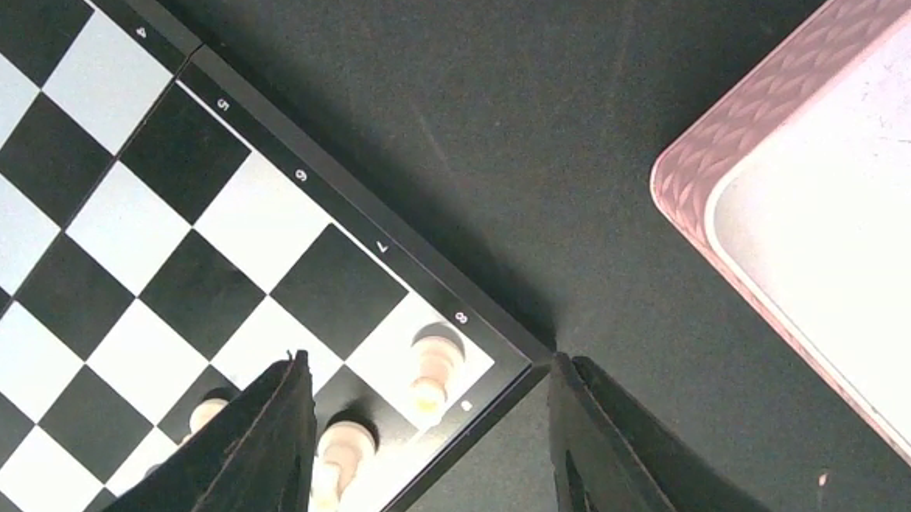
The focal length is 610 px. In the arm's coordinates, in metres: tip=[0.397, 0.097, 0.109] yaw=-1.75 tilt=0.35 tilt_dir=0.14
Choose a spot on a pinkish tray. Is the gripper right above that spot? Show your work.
Pinkish tray: at (790, 184)
Spot straight below the gripper: (464, 246)
Gap right in the image ≈ 0.093 m
Gap up in the image ≈ 0.021 m
Image right, in the arm's axes = (cos(yaw), sin(yaw)) = (cos(-1.75), sin(-1.75)) = (-0.178, -0.984)
Image up, in the arm's axes = (-sin(yaw), cos(yaw)) = (0.984, -0.178)
Move = gap right · image right + gap up · image up = 0.093 · (-0.178, -0.984) + 0.021 · (0.984, -0.178) = (0.004, -0.095) m
New position = tip + move = (0.397, 0.097) + (0.004, -0.095) = (0.401, 0.002) m
Length of the move = √(0.004² + (-0.095)²) = 0.095 m
Lined up (within 0.02 m)? 0.095 ≥ 0.02, so no
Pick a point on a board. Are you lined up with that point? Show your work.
Board: at (142, 237)
Spot straight below the gripper: (464, 246)
Gap right in the image ≈ -0.099 m
Gap up in the image ≈ 0.003 m
Image right, in the arm's axes = (cos(yaw), sin(yaw)) = (cos(-1.75), sin(-1.75)) = (-0.178, -0.984)
Image up, in the arm's axes = (-sin(yaw), cos(yaw)) = (0.984, -0.178)
Move = gap right · image right + gap up · image up = -0.099 · (-0.178, -0.984) + 0.003 · (0.984, -0.178) = (0.021, 0.097) m
New position = tip + move = (0.397, 0.097) + (0.021, 0.097) = (0.418, 0.194) m
Length of the move = √(0.021² + 0.097²) = 0.099 m
Lined up (within 0.02 m)? 0.099 ≥ 0.02, so no
